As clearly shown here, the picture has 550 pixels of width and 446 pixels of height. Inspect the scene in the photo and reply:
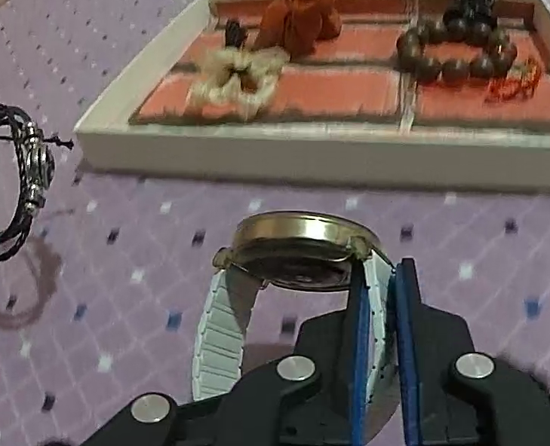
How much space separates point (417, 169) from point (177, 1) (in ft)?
1.449

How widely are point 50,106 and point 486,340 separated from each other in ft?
1.304

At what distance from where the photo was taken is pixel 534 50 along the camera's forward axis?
0.324 m

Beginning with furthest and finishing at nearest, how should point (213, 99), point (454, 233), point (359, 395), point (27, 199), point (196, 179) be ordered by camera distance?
point (213, 99) > point (196, 179) > point (454, 233) > point (27, 199) > point (359, 395)

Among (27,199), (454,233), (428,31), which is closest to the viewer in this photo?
(27,199)

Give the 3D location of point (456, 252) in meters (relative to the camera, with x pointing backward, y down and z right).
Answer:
(-0.210, 0.015, 0.085)

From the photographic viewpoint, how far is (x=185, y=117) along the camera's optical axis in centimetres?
33.3

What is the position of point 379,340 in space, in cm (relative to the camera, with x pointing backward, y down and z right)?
(-10.0, 2.7, 2.2)

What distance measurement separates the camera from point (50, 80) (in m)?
0.432

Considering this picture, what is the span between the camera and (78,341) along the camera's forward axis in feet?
0.693

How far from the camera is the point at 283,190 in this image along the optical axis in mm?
260

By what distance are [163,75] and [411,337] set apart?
354 mm

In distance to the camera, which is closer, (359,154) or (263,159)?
(359,154)

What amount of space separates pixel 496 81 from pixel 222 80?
0.652 feet

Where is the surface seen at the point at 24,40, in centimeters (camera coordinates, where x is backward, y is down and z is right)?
(-55.2, -23.4, -36.6)

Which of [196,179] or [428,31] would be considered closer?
[196,179]

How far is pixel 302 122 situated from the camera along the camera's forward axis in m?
0.304

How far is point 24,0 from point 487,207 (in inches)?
34.05

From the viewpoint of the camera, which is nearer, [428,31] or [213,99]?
[213,99]

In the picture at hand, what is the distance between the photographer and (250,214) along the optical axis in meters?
0.253

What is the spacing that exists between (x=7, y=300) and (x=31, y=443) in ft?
0.298

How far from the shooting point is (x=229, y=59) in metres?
0.321

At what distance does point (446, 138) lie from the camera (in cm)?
21.9
